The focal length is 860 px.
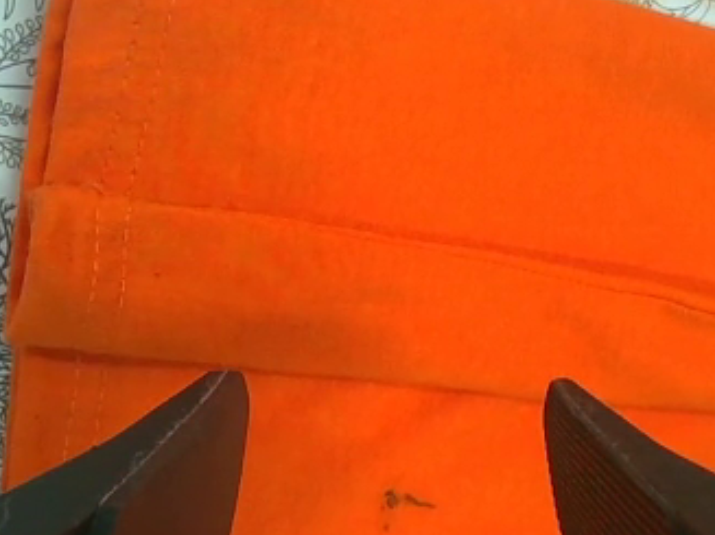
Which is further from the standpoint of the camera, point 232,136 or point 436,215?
point 436,215

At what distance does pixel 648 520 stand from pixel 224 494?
0.232 feet

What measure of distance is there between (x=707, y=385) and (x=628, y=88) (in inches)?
3.48

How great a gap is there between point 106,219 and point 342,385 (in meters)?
0.070

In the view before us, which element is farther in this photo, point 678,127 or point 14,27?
point 678,127

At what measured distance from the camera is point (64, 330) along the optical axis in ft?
0.580

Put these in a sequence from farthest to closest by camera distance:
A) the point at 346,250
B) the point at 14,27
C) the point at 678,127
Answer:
the point at 678,127 > the point at 346,250 > the point at 14,27

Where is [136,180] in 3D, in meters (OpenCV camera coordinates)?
(-0.046, -0.018, 0.181)

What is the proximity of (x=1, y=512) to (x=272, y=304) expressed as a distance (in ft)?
0.376

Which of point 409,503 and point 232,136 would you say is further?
point 409,503

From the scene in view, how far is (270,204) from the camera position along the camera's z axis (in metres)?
0.195

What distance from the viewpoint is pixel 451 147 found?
0.671ft

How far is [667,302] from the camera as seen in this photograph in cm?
23.0

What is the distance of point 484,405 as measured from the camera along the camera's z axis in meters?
0.223

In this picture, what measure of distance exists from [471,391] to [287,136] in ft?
0.268

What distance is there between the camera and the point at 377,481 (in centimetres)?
21.9

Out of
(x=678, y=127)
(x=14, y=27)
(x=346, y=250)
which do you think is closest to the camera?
(x=14, y=27)

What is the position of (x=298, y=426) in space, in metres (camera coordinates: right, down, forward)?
(-0.014, 0.039, 0.211)

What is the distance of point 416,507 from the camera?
0.224m

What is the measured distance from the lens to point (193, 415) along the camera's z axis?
12.0cm

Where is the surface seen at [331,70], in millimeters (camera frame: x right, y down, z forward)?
(-6, -43, 189)

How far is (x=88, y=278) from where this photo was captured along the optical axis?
178 millimetres

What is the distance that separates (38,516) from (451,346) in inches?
5.51
